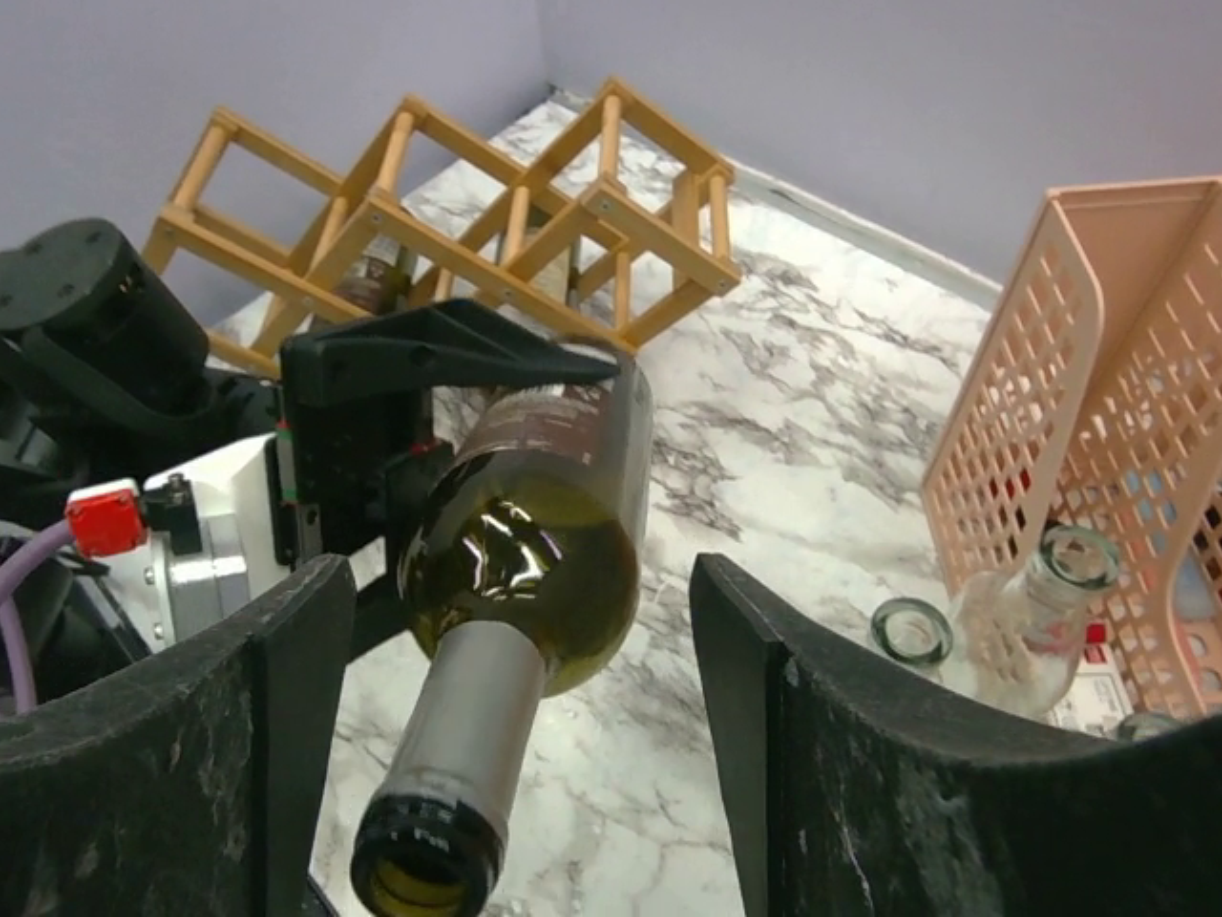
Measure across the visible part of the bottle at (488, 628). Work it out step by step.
True size ~ 6.2 cm
Edges: (399, 586), (591, 676)
Size in pixels = sqrt((591 - 399)**2 + (676 - 586)**2) = 212 px
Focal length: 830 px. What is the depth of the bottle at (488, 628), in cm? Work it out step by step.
Depth = focal length * true size / size in pixels = 830 * 6.2 / 212 = 24.3 cm
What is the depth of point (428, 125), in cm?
61.5
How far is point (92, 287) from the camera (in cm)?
28.8
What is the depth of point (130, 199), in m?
0.761
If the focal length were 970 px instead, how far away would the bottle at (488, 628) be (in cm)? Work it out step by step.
Depth = focal length * true size / size in pixels = 970 * 6.2 / 212 = 28.4 cm
